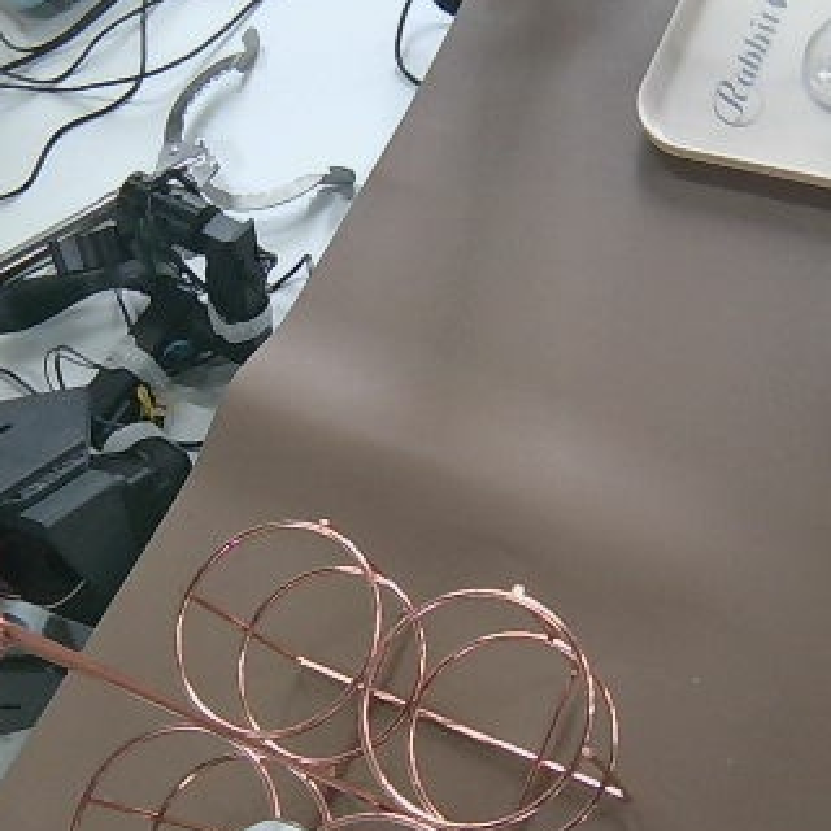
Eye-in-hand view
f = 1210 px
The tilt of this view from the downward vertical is 32 deg.
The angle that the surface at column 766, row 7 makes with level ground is 1 deg.
